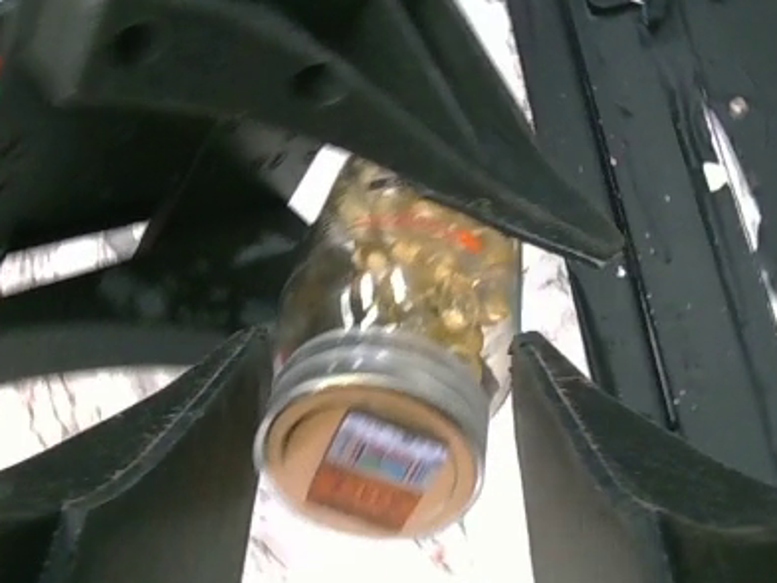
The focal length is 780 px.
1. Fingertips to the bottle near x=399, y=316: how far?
0.6in
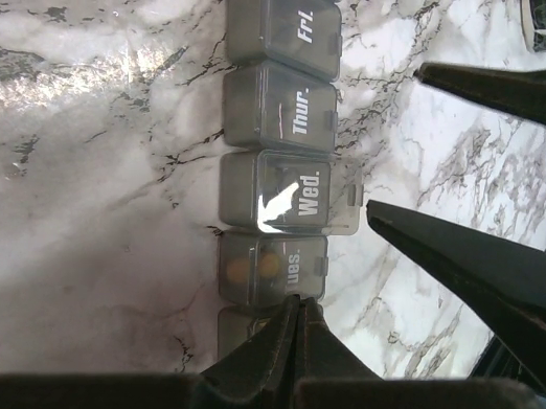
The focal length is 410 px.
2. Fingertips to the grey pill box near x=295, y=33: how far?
3.7in
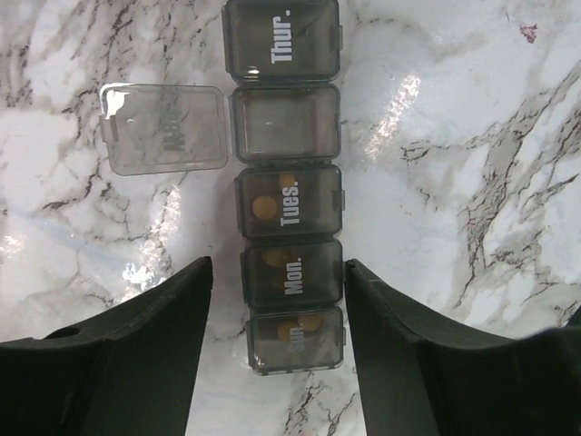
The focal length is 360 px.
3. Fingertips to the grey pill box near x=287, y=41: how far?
3.4in
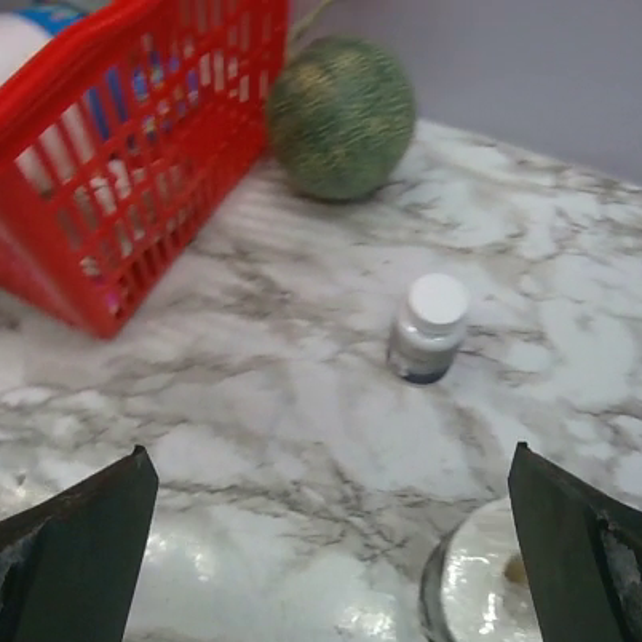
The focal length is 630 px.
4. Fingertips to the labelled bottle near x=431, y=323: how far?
10.5in
